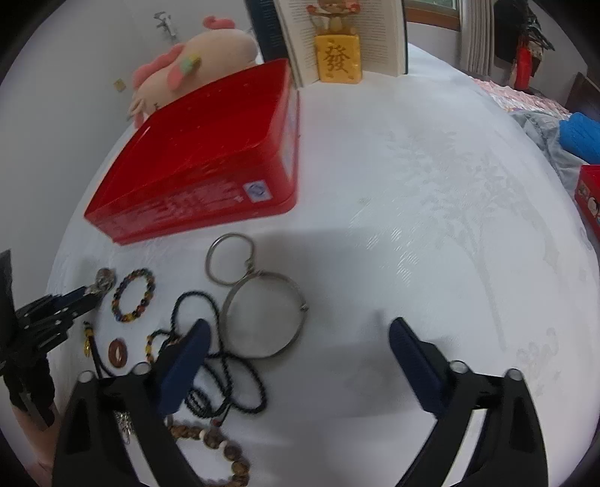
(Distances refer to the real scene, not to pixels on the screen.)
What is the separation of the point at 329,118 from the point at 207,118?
0.683ft

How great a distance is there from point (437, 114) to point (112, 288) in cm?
44.7

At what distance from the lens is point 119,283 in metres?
0.203

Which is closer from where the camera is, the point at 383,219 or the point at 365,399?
the point at 365,399

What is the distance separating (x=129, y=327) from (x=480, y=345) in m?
0.291

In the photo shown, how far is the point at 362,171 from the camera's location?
7.35 inches

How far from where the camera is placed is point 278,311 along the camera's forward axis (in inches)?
5.85

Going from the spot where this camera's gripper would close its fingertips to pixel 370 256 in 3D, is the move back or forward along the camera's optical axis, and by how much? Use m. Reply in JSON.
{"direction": "forward", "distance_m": 0.021}

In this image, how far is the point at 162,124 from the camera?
0.987 feet

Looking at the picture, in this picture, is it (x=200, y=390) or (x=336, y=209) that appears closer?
(x=200, y=390)

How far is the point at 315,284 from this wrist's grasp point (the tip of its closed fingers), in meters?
0.029

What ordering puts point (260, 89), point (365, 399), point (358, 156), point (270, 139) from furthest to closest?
point (260, 89), point (358, 156), point (270, 139), point (365, 399)

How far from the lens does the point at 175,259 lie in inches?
7.64

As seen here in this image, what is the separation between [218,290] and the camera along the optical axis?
0.167 metres

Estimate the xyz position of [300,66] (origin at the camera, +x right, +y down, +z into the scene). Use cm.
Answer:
(0.2, -29.1, 26.5)

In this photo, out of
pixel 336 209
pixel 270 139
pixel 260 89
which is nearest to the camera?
pixel 270 139

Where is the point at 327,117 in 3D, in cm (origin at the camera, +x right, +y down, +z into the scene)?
(3.4, -16.7, 24.2)

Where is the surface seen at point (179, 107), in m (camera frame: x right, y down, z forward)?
(-0.196, -0.242, 0.281)

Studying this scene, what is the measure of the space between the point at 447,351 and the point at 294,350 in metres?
0.096

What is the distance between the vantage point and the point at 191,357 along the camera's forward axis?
8.3 centimetres

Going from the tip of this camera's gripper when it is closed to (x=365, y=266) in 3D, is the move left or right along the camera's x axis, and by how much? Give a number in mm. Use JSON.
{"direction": "right", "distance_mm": 43}

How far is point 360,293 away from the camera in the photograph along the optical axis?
0.141m

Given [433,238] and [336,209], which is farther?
[336,209]

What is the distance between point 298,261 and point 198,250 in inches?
3.71

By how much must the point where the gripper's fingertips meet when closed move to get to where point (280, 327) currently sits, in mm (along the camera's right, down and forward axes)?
(-13, 10, 14)

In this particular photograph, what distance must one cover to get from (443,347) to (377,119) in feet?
0.787

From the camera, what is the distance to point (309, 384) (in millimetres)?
122
